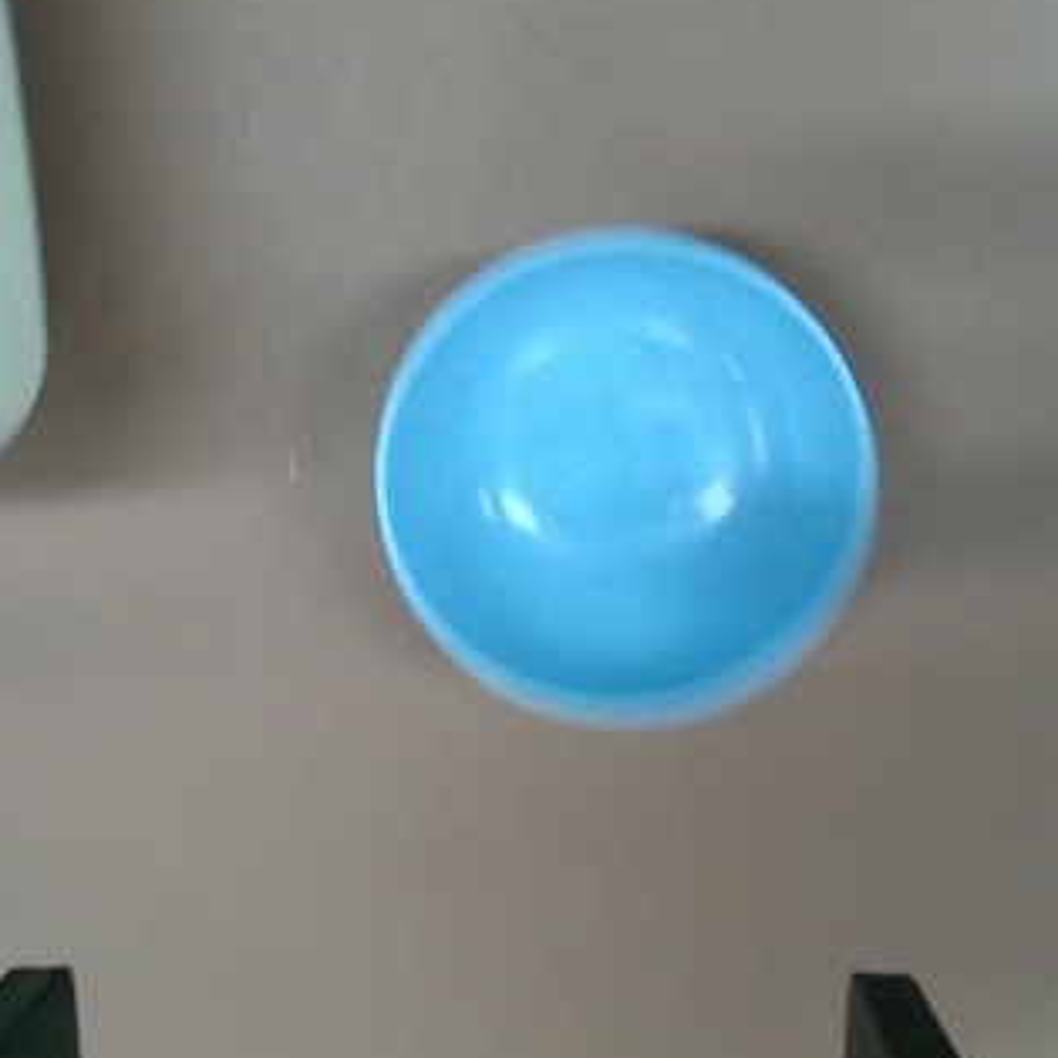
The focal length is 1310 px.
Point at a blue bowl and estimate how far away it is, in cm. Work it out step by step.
Position in the image: (625, 456)
Edges: (375, 478), (874, 478)
Size in pixels = 874 - 375 = 499 px
Physical size ≈ 13.6 cm
Distance = focal length · physical size / size in pixels = 1310 · 13.6 / 499 = 35.7 cm
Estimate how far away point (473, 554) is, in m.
0.382
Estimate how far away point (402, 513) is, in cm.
36.3
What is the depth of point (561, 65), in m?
0.373
